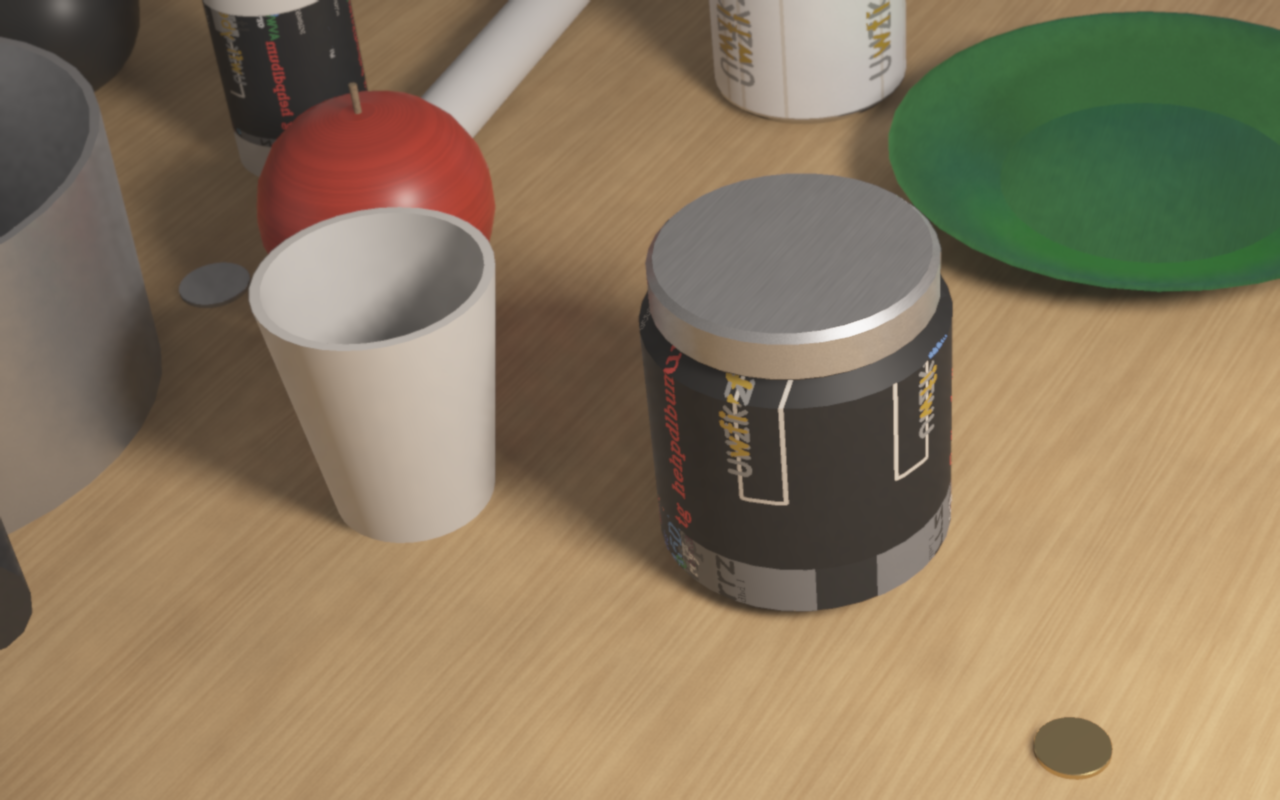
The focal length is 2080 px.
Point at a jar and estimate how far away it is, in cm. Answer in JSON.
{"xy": [799, 390], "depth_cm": 53.1}
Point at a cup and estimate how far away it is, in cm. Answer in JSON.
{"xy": [395, 395], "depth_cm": 57.7}
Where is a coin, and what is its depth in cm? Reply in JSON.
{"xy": [214, 285], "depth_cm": 73.3}
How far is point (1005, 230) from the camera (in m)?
0.704
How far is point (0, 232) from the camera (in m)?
0.745
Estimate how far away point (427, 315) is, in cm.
63.1
